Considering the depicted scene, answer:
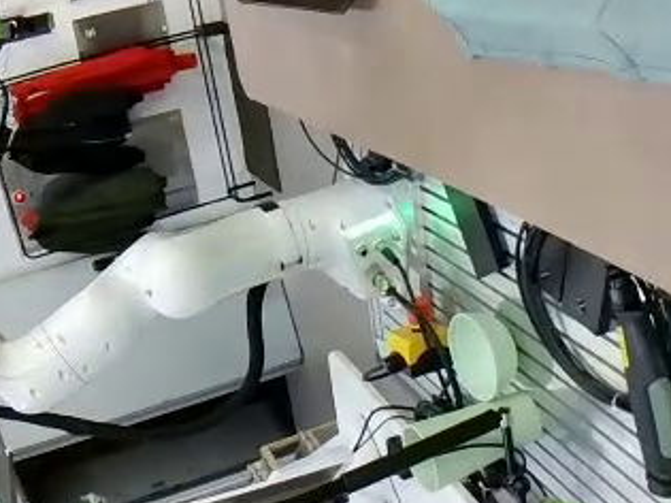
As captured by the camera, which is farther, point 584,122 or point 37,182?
point 37,182

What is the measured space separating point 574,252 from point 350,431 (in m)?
0.84

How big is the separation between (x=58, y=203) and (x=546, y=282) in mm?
4000

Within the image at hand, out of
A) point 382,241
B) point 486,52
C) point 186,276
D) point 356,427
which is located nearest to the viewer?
point 486,52

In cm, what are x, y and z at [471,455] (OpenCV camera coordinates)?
(15.9, 23.3, 86.2)

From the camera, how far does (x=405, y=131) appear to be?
72.9cm

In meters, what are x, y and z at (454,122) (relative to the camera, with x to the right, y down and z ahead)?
(0.100, -0.109, 0.638)

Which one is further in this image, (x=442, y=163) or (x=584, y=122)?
(x=442, y=163)

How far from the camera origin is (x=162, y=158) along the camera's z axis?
15.085ft

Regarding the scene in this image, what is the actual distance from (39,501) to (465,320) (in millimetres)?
4962

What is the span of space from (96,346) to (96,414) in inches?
155.59

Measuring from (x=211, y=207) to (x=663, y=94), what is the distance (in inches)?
177.67

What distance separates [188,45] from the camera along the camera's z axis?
4.44m

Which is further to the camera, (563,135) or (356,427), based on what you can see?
(356,427)

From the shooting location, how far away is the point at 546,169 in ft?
1.76

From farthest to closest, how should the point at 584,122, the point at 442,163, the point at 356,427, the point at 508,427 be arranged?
the point at 356,427, the point at 508,427, the point at 442,163, the point at 584,122

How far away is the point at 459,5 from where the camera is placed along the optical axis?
52.7 cm

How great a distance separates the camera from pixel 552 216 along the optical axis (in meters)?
0.55

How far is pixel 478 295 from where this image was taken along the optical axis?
3.245ft

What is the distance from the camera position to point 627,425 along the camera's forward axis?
0.75 m

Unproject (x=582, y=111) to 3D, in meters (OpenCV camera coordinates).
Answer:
(0.160, -0.093, 0.481)

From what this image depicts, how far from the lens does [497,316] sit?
0.95 metres

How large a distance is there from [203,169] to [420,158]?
162.34 inches
